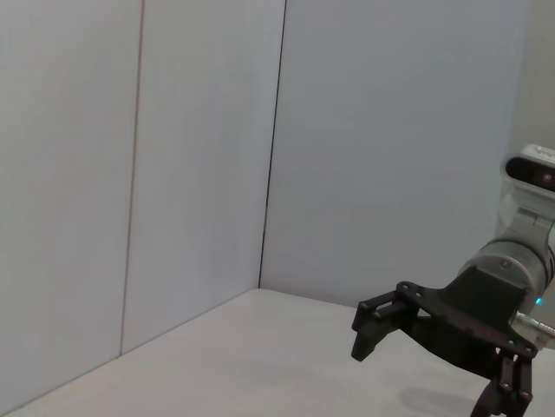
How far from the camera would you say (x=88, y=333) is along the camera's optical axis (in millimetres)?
547

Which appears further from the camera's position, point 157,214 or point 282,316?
point 282,316

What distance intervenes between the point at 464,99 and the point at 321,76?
0.748 feet

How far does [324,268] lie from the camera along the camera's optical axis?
917 mm

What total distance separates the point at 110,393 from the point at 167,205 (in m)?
0.224

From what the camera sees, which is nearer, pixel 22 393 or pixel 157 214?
pixel 22 393

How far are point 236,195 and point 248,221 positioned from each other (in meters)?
0.071

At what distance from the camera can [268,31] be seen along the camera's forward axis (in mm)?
838

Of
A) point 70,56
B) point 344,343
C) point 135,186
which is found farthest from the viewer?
point 344,343

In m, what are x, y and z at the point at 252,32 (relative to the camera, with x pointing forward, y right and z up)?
(0.792, -0.028, 0.266)

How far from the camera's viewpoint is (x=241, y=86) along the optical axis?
78.0cm

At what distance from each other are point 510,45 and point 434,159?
0.193 meters

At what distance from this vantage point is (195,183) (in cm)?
69.7

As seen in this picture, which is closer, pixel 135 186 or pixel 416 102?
pixel 135 186

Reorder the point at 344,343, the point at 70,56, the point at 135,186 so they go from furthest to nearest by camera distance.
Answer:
the point at 344,343, the point at 135,186, the point at 70,56

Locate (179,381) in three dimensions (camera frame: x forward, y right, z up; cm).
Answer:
(56.8, -9.9, -18.2)

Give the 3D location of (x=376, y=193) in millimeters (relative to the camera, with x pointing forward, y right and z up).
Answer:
(867, 173, 29)

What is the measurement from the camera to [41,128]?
451mm

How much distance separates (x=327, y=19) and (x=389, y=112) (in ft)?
0.601

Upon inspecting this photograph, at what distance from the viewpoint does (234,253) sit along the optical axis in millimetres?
840

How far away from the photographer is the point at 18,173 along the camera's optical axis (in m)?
0.437

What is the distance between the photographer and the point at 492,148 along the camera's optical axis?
2.618 ft

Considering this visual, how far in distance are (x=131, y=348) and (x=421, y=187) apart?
49.8cm
